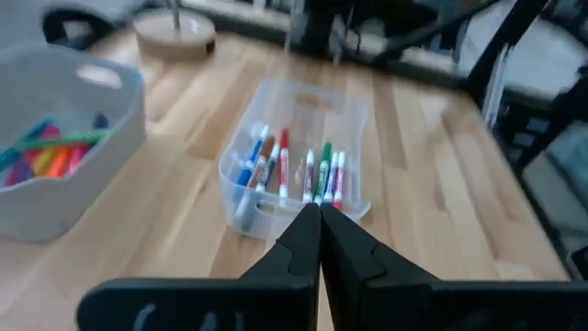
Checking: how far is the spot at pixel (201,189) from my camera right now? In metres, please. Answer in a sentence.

The distance between the lens and the spot at pixel (201,189) is 0.335 metres.

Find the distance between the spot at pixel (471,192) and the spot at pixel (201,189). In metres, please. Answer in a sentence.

The Euclidean distance from the spot at pixel (471,192) to the spot at pixel (201,189) measures 0.369 metres.

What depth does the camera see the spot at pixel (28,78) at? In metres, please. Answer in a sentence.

The spot at pixel (28,78) has a depth from the camera of 0.330 metres.

